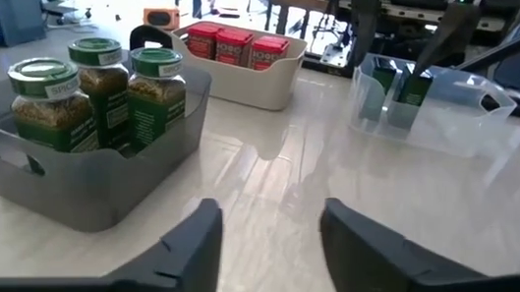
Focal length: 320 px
Question: To aim at the white tray at (243, 74), where should the TCP go, across and up or down (centimetres)?
Answer: left: 1cm / up: 1cm

Question: how far forward must the claw go to be level with the white tray at (243, 74)
I need it in centimetres.
Answer: approximately 45cm

